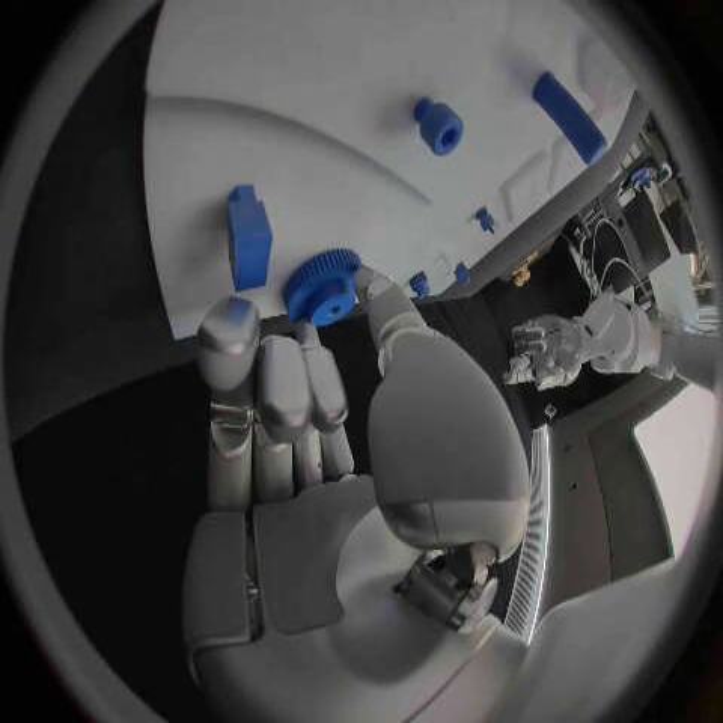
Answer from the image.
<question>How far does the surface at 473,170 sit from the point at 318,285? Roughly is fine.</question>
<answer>approximately 12 centimetres</answer>
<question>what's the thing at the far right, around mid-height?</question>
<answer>It's another robot hand, light grey with its arm coming in from the right edge.</answer>
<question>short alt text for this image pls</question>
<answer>Robot hand reaching for blue plastic parts</answer>
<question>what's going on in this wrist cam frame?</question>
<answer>A grey robot hand is reaching its fingers and thumb toward a blue gear at the edge of a white surface, with other blue parts scattered around and a second robot hand off to the right.</answer>
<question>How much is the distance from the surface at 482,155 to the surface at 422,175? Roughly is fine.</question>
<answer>approximately 5 centimetres</answer>
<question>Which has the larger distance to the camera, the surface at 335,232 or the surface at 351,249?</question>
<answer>the surface at 351,249</answer>
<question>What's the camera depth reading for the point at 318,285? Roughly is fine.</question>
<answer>approximately 12 centimetres</answer>
